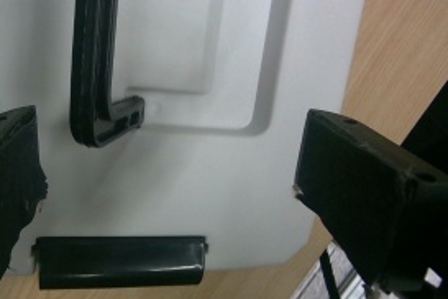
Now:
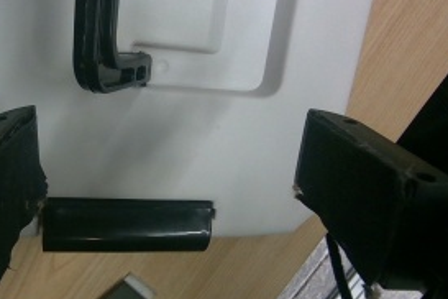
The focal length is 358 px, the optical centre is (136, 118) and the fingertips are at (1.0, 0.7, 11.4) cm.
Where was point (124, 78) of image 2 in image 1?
[118, 127]
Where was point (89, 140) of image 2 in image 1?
[84, 182]
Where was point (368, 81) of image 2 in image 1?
[354, 113]
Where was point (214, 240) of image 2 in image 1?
[207, 274]
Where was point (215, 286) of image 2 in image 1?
out of view
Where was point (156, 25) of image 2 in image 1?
[149, 69]
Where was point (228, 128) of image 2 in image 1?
[220, 166]
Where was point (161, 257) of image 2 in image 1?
[154, 290]
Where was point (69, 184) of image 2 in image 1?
[65, 224]
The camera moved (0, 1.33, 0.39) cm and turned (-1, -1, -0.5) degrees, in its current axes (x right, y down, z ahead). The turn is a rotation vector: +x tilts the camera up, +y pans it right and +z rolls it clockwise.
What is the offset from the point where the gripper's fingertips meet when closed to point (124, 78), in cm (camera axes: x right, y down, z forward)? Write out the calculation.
In image 1: (118, 127)
Lens distortion: small
With the camera's turn undone = (118, 127) rotated by (1, 1, 0.5) degrees = (124, 121)
Shift in y = 121 - 78 = 43 px
Pixels from centre = 121 - 118 = 3 px
Depth = (focal length × move down - pixels from centre × move ahead) / shift = (358 × 1.33 - 3 × 0.39) / 43 = (476.14 - 1.17) / 43 = 474.97 / 43 = 11.0 cm
Right of the camera = (x - centre x) × depth / focal length = (124 - 136) × 11.0 / 358 = -0.4 cm
Down from the camera = (y - centre y) × depth / focal length = (78 - 118) × 11.0 / 358 = -1.2 cm
From the fingertips = (right, down, depth) - fingertips = (-0.4, -1.2, 11.0) - (1.0, 0.7, 11.4) = (-1.4, -1.9, -0.4) cm
Would the fingertips close on that exact spot? no
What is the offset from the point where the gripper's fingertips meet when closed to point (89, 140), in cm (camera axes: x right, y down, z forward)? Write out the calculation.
In image 1: (84, 182)
Lens distortion: small
With the camera's turn undone = (84, 182) rotated by (1, 1, 0.5) degrees = (90, 175)
Shift in y = 175 - 140 = 35 px
Pixels from centre = 175 - 118 = 57 px
Depth = (focal length × move down - pixels from centre × move ahead) / shift = (358 × 1.33 - 57 × 0.39) / 35 = (476.14 - 22.23) / 35 = 453.91 / 35 = 13.0 cm
Right of the camera = (x - centre x) × depth / focal length = (89 - 136) × 13.0 / 358 = -1.7 cm
Down from the camera = (y - centre y) × depth / focal length = (140 - 118) × 13.0 / 358 = 0.8 cm
From the fingertips = (right, down, depth) - fingertips = (-1.7, 0.8, 13.0) - (1.0, 0.7, 11.4) = (-2.7, 0.1, 1.6) cm
Would the fingertips close on that exact spot? no
